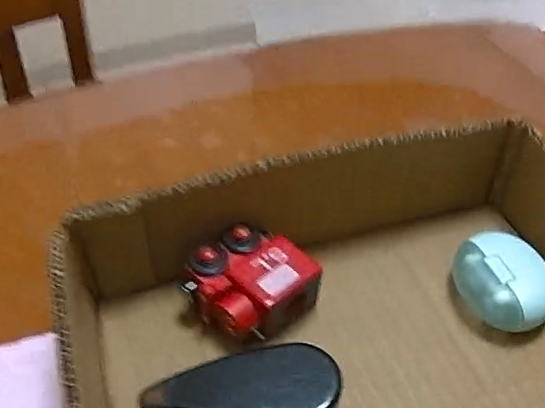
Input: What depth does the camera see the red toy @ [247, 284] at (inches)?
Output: Approximately 10.3 inches
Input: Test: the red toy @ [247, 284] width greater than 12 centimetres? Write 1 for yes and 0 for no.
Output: 0
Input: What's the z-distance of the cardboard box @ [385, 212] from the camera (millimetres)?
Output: Approximately 311 millimetres
